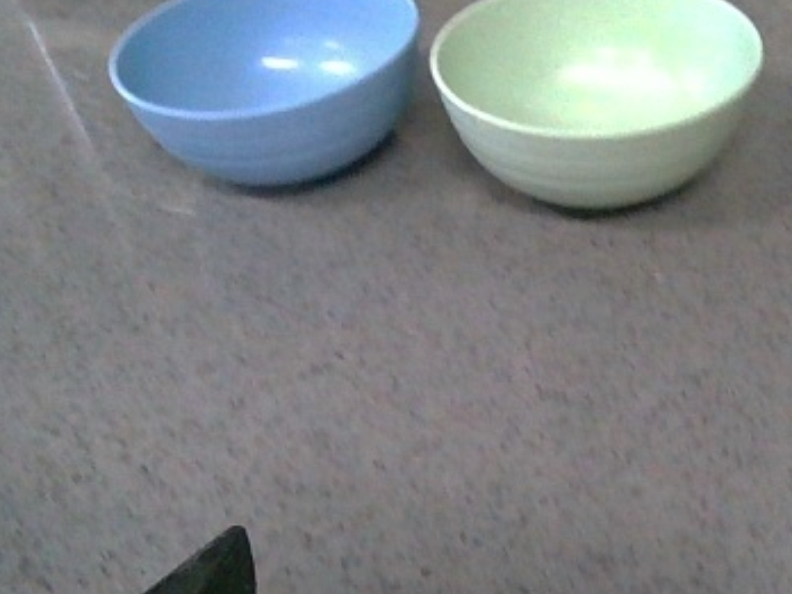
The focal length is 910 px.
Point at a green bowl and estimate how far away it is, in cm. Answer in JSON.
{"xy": [590, 89], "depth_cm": 42.9}
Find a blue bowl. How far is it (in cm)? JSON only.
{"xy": [267, 78], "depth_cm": 44.6}
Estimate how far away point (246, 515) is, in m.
0.28
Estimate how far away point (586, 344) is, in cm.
32.4
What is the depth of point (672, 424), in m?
0.30
